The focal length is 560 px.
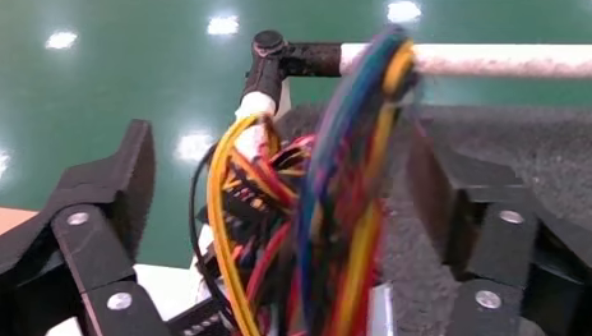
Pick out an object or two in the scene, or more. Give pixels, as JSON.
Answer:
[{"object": "wires", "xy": [299, 233]}]

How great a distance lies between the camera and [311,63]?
0.462 meters

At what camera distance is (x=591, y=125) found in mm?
496

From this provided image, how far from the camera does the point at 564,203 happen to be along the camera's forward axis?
0.441m

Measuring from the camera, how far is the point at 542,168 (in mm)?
466

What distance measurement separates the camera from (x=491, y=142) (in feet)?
1.604
